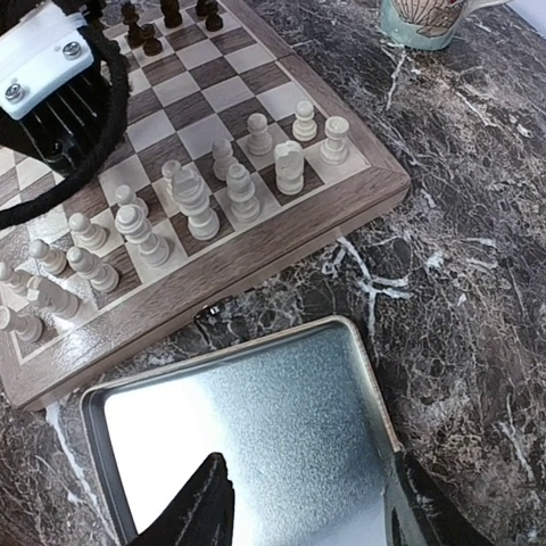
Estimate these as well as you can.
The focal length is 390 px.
Question: How far ahead along the tool axis is the dark pawn at (x=152, y=46) from the TCP?
Answer: 257 mm

Question: Robot: what's my move to the painted mug in my own frame, on all axes?
Answer: right 96 mm; up 164 mm; forward 296 mm

Question: find the forward offset of the metal tray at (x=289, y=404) from the fingertips along the tool axis
Answer: 96 mm

Question: Where is the metal tray left-right relative to the gripper fingers, and how far?
Answer: left 11 mm

